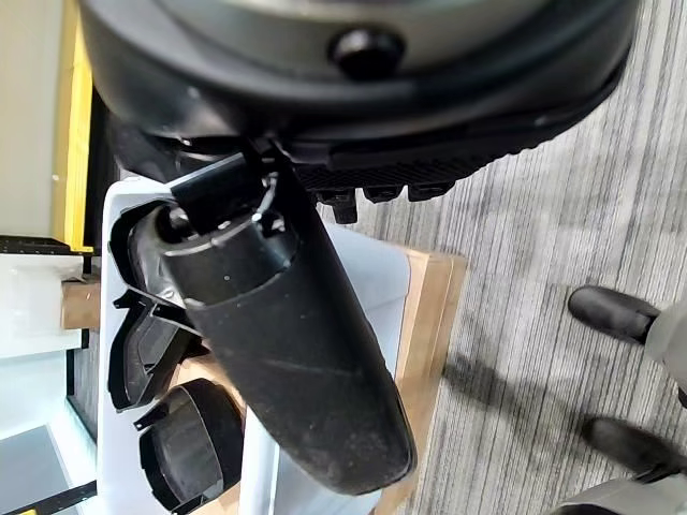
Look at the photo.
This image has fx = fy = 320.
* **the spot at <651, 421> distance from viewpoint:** 48 cm.
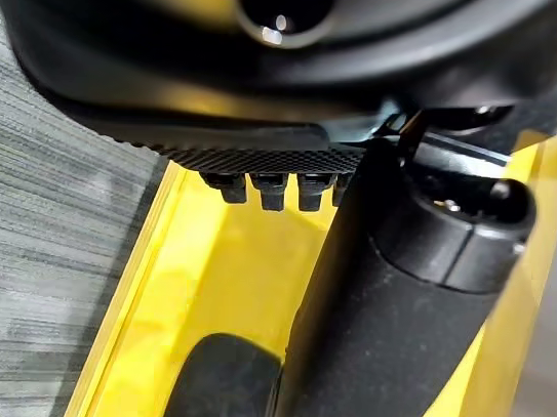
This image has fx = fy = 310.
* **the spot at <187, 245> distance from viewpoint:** 51 cm.
